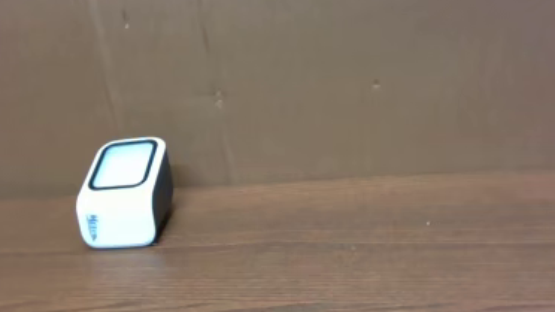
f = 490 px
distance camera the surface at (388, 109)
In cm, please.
The camera is 59.9 centimeters from the surface at (388, 109).

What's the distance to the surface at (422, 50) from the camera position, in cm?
The depth is 57.0 centimeters.

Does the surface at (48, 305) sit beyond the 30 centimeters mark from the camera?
Yep.

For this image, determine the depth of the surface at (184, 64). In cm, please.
61.6 centimeters or so.

